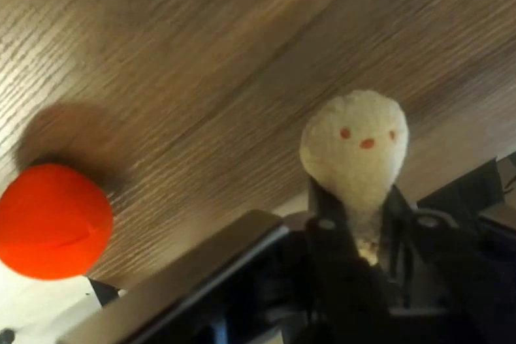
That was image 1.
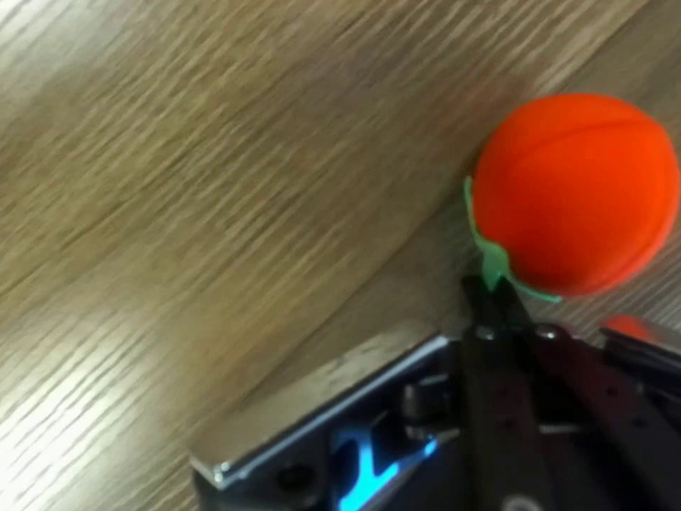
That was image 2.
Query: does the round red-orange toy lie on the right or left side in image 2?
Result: right
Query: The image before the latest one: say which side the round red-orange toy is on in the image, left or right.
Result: left
